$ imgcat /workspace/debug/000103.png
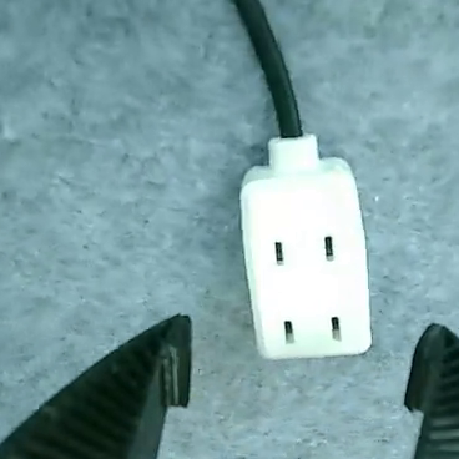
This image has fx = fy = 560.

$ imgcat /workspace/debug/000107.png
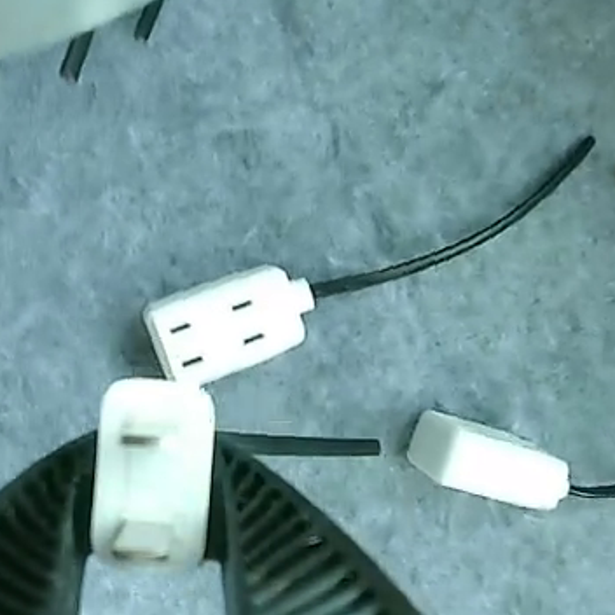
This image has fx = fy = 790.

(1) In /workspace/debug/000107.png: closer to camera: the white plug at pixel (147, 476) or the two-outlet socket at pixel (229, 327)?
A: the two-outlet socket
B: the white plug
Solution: B: the white plug
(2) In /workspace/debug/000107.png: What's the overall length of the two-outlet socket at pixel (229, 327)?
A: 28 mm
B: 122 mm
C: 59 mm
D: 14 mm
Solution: C: 59 mm
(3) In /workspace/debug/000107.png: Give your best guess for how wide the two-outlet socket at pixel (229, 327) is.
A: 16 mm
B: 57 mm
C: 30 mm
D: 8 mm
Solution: C: 30 mm
